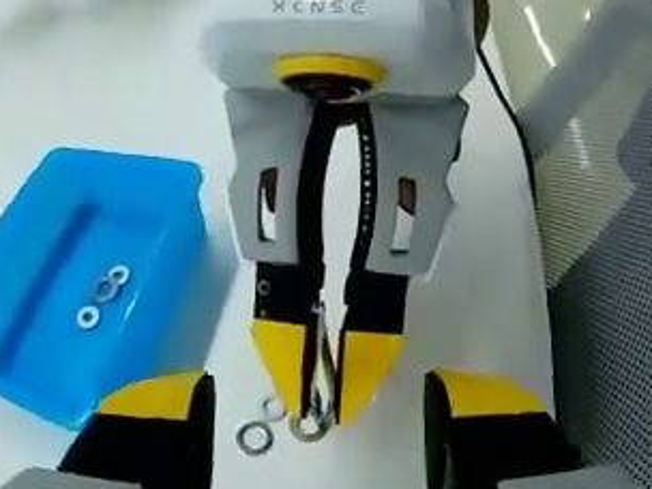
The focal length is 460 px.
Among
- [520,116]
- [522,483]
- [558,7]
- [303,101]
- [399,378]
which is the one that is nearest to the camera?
[522,483]

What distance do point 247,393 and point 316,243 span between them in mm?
105

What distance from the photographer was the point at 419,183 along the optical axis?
0.15 m

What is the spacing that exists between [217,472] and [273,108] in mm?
172

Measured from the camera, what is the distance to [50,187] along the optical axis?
26.7 centimetres

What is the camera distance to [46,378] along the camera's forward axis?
0.721 ft

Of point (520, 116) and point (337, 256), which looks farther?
point (520, 116)

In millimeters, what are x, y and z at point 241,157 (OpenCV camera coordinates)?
(-30, -31, 157)

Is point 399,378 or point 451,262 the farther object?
point 451,262

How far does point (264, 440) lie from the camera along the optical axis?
8.29 inches

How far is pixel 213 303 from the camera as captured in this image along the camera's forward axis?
0.856ft

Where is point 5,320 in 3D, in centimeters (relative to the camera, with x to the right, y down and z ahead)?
(-20.0, 5.7, 23.2)

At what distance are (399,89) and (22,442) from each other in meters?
0.26

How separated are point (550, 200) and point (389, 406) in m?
0.23

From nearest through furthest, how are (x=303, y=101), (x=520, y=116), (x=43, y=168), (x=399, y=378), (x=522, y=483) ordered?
(x=522, y=483) → (x=303, y=101) → (x=399, y=378) → (x=43, y=168) → (x=520, y=116)

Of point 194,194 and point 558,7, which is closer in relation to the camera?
point 194,194

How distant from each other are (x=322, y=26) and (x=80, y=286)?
0.25 m

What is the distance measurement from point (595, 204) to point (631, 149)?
0.166 ft

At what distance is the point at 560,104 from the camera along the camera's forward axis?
13.39 inches

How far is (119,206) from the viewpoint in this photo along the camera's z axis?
296 mm

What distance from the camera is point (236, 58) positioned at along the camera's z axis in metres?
0.10

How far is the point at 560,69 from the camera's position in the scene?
0.33m

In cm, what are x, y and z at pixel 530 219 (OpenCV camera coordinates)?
(14.5, -1.4, 29.8)
